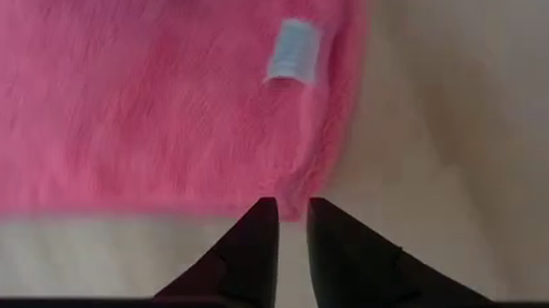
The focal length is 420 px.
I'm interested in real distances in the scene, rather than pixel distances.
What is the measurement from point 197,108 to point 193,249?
0.065m

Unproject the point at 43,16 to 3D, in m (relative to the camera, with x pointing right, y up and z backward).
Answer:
(-0.119, 0.071, -0.210)

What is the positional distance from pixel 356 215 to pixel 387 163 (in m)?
0.023

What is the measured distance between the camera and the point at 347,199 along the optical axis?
16.4cm

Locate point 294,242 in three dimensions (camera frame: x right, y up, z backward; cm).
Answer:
(0.8, -3.6, -17.4)

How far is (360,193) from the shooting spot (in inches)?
6.36

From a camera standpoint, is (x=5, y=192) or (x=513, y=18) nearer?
(x=513, y=18)

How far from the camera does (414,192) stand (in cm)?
15.4

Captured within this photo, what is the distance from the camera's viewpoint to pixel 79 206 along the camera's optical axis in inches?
8.51

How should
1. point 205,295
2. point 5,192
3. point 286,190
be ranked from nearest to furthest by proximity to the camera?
point 205,295 → point 286,190 → point 5,192

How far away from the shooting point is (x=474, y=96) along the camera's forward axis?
14.4cm

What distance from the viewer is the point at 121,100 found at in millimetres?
198

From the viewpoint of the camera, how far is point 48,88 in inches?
8.41

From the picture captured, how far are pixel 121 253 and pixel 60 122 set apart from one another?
7.5cm

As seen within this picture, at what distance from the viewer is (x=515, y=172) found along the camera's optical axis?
14.1 cm

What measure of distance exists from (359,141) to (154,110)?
0.310 ft

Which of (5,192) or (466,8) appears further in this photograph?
(5,192)

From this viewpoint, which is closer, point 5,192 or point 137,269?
point 137,269

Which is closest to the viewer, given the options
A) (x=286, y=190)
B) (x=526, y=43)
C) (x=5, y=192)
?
(x=526, y=43)

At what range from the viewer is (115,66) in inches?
7.77

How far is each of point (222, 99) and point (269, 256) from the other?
113mm

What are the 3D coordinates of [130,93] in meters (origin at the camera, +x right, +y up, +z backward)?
(-0.069, 0.029, -0.196)

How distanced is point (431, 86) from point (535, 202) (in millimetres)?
51
